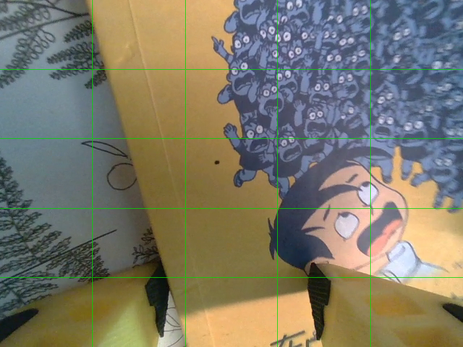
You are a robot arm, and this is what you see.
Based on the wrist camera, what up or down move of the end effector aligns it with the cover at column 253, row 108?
53mm up.
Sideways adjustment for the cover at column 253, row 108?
4mm right.
